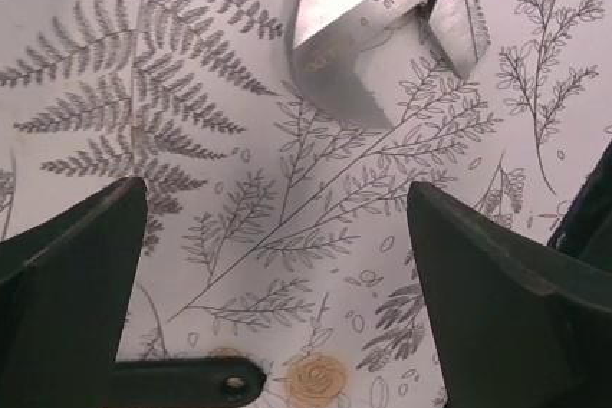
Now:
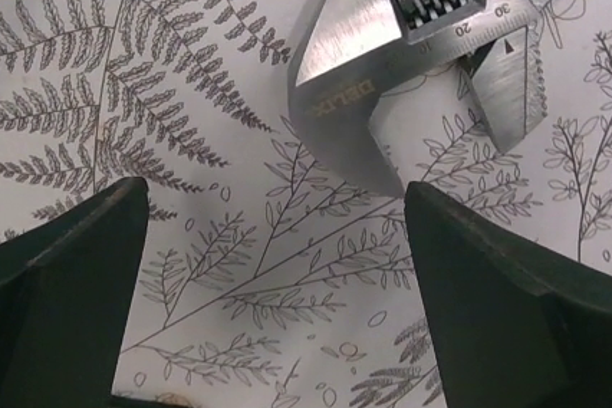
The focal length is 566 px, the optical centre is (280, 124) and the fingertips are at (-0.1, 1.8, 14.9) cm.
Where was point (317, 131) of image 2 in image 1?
[315, 84]
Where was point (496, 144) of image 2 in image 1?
[457, 74]
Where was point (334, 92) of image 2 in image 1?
[323, 49]
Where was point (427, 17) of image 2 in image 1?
out of view
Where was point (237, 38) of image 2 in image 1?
[238, 22]
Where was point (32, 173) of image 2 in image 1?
[79, 166]
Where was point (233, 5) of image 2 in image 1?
out of view
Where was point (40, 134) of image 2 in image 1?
[84, 130]
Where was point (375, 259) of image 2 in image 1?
[377, 191]
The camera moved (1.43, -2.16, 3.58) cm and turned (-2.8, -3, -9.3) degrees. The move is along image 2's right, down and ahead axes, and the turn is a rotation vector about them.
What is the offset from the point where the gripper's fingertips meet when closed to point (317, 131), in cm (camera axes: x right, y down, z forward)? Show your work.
Same point in image 1: (315, 84)
Lens distortion: small
With the camera's turn undone = (315, 84) rotated by (2.8, 3, 9.3) degrees = (353, 65)
Disparity in y = 65 − 131 = -66 px
Pixels from centre = 65 − 124 = -59 px
Depth = (focal length × move down − pixels from centre × move ahead) / disparity = (566 × (-2.16) − (-59) × 3.58) / (-66) = (-1222.56 − (-211.22)) / (-66) = -1011.34 / (-66) = 15.3 cm
Right of the camera = (x − centre x) × depth / focal length = (317 − 280) × 15.3 / 566 = 1.0 cm
Down from the camera = (y − centre y) × depth / focal length = (131 − 124) × 15.3 / 566 = 0.2 cm
From the fingertips = (right, down, depth) − fingertips = (1.0, 0.2, 15.3) − (-0.1, 1.8, 14.9) = (1.1, -1.6, 0.4) cm
Between the fingers? maybe
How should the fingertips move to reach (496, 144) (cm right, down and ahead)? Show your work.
Same point in image 1: (457, 74)
Lens distortion: small
With the camera's turn undone = (457, 74) rotated by (2.8, 3, 9.3) degrees = (499, 77)
Disparity in y = 77 − 144 = -67 px
Pixels from centre = 77 − 124 = -47 px
Depth = (focal length × move down − pixels from centre × move ahead) / disparity = (566 × (-2.16) − (-47) × 3.58) / (-67) = (-1222.56 − (-168.26)) / (-67) = -1054.3 / (-67) = 15.7 cm
Right of the camera = (x − centre x) × depth / focal length = (496 − 280) × 15.7 / 566 = 6.0 cm
Down from the camera = (y − centre y) × depth / focal length = (144 − 124) × 15.7 / 566 = 0.6 cm
From the fingertips = (right, down, depth) − fingertips = (6.0, 0.6, 15.7) − (-0.1, 1.8, 14.9) = (6.1, -1.2, 0.8) cm
Between the fingers? no
